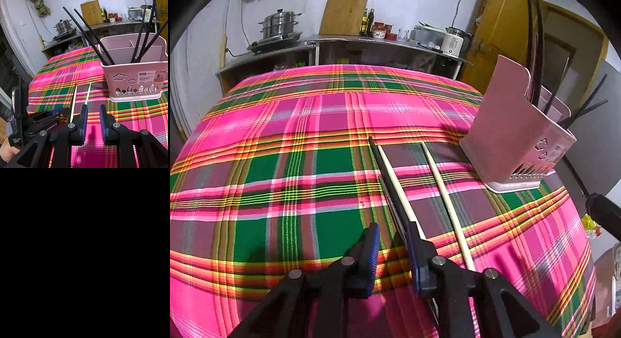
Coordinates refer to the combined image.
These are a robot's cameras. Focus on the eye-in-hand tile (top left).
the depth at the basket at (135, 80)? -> 16.9 cm.
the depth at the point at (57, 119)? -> 17.8 cm.
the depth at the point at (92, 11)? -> 114.4 cm.
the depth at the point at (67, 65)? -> 48.3 cm.
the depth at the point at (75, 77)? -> 36.9 cm.
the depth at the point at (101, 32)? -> 132.6 cm.
